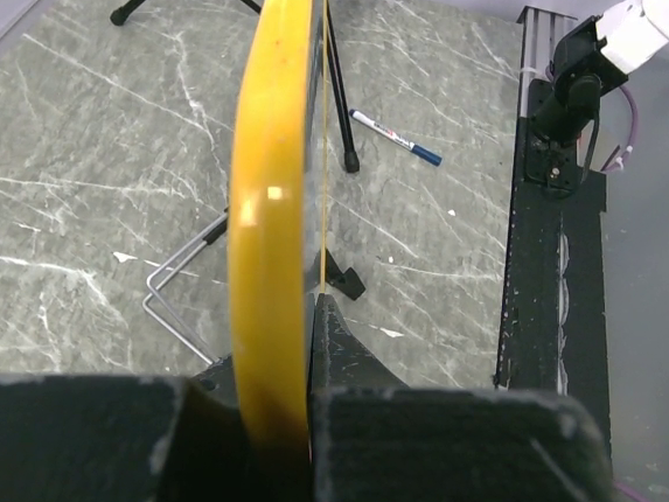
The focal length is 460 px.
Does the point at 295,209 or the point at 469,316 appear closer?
the point at 295,209

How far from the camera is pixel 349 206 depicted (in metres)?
0.56

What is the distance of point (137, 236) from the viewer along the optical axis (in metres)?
0.51

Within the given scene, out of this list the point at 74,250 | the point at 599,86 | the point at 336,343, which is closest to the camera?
the point at 336,343

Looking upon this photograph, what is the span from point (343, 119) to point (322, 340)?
486 mm

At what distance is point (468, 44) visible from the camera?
72.7cm

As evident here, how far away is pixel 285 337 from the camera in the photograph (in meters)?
0.06

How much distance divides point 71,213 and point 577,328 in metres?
0.58

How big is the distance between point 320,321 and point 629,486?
1.569 ft

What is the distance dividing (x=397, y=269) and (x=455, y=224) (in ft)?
0.33

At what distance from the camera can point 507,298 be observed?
20.42 inches

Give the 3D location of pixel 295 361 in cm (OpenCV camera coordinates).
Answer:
(-0.5, 1.5, 6.2)

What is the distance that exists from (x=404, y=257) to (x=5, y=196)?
0.46m

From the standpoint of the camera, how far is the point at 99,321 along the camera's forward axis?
1.497ft

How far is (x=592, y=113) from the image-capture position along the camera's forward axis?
0.57 m

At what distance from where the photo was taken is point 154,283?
1.580 ft

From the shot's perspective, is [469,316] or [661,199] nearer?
[469,316]

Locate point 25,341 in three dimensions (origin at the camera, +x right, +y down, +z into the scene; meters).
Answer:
(-0.301, 0.088, 0.439)

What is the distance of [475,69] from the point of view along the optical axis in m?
0.70

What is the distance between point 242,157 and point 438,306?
468 mm

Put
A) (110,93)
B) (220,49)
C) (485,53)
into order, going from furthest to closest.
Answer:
(485,53), (220,49), (110,93)

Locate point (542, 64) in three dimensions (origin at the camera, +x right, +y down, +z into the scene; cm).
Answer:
(33.2, -29.7, 72.4)

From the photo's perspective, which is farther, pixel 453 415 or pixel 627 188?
pixel 627 188
